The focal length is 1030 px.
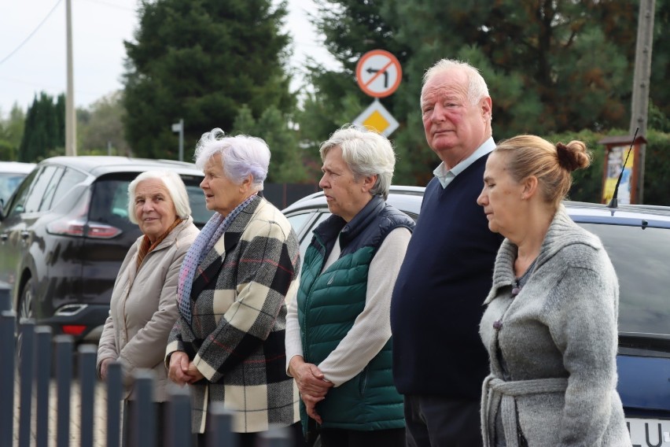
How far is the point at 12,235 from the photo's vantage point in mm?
9539

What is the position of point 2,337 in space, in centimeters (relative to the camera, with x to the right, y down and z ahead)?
(-92, 32, 285)

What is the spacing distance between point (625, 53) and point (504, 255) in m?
19.4

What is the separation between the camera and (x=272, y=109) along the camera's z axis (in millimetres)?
35812

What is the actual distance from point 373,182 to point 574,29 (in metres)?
18.4

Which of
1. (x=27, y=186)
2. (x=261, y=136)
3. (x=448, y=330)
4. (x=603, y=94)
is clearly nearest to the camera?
(x=448, y=330)

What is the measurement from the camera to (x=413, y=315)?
10.9 ft

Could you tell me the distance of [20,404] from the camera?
281 cm

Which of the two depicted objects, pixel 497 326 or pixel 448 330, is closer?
pixel 497 326

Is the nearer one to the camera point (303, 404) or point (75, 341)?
point (303, 404)

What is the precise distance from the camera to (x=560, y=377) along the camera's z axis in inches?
102

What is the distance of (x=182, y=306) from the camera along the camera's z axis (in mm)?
4184

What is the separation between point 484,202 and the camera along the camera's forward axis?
285 cm

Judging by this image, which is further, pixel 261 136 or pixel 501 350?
pixel 261 136

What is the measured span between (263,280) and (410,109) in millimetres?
18927

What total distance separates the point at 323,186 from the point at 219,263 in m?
0.54

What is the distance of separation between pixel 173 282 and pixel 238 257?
572 millimetres

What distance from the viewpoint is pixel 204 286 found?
4113mm

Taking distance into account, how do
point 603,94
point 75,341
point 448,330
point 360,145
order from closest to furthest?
point 448,330, point 360,145, point 75,341, point 603,94

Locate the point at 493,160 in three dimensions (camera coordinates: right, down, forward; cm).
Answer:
(43, -17, 281)

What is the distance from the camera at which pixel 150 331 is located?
4.45 m

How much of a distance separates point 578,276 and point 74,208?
6.35m

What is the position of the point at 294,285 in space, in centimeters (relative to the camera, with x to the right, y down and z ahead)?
(-17, 25, 423)
